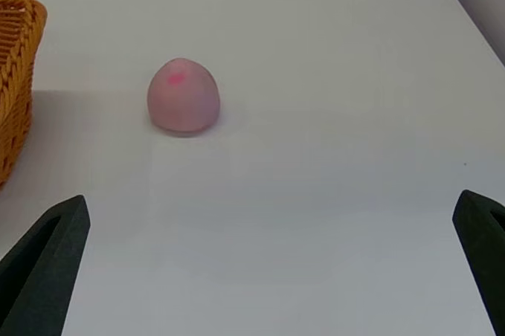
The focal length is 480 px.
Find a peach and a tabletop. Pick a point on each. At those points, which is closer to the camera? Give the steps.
Peach: pixel (184, 97), depth ~ 38.3 cm
Tabletop: pixel (270, 277), depth ~ 30.9 cm
Comparison: 30.9 < 38.3
Closer: tabletop
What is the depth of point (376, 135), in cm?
40.2
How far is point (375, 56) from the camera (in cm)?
48.6
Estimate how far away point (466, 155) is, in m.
0.383
